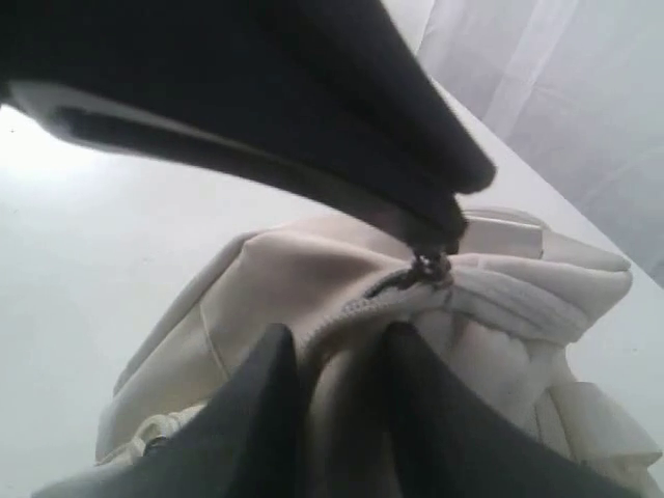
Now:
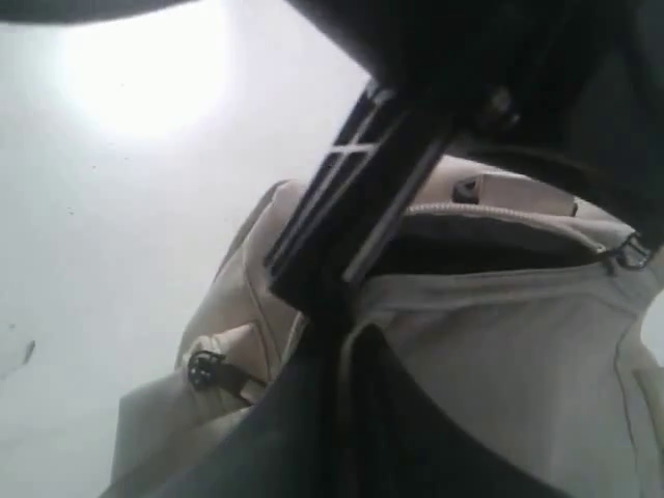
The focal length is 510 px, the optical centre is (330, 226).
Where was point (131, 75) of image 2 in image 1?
out of view
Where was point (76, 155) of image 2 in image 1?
out of view
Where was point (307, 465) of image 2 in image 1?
on the gripper
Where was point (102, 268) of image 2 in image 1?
out of view
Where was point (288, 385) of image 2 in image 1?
on the gripper
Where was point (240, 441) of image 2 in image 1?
on the gripper
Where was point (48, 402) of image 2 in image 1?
out of view
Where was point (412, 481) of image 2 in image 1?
on the gripper
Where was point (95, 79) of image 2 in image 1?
out of view
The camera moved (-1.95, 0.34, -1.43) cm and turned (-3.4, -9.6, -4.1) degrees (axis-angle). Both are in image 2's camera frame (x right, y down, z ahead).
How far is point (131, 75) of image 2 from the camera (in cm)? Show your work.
Same point in image 1: out of view, so can't triangulate
Depth by eye: about 57.0 cm
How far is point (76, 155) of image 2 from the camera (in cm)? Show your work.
Same point in image 1: out of view, so can't triangulate
Depth by eye: about 47.6 cm
